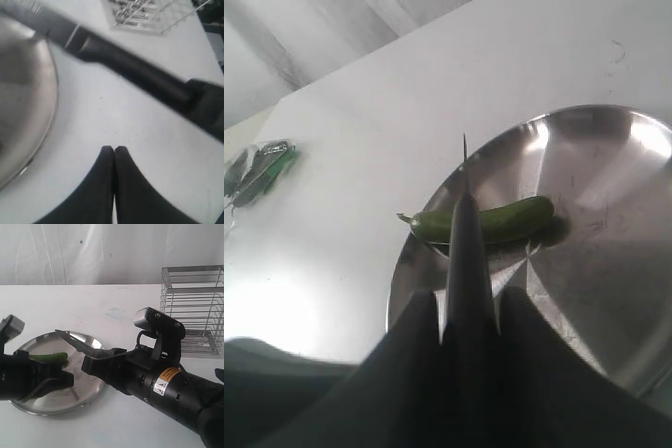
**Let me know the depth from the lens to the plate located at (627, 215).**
31 cm.

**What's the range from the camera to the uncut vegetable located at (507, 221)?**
34 cm.

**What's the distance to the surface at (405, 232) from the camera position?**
47 cm.

